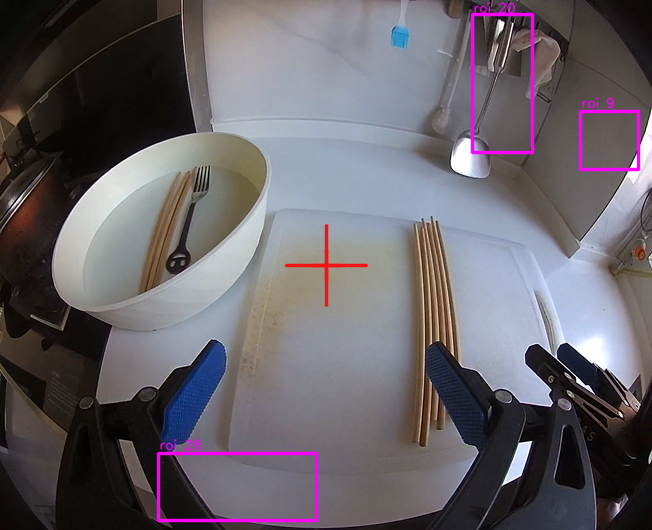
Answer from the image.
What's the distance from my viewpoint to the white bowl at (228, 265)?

~19.7 cm

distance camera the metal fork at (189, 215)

~26.1 cm

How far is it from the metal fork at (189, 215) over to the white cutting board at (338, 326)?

~21.3 cm

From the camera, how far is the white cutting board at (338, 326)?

~21.7 cm

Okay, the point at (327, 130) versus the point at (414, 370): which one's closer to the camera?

the point at (414, 370)

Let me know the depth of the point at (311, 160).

~39.2 cm

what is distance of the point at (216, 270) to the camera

~18.4 cm

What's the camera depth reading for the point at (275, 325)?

~21.3 cm

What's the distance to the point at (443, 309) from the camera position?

~22.8 cm

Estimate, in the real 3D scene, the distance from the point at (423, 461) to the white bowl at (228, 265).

~23.0 cm

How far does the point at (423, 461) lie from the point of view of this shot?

~14.9 cm

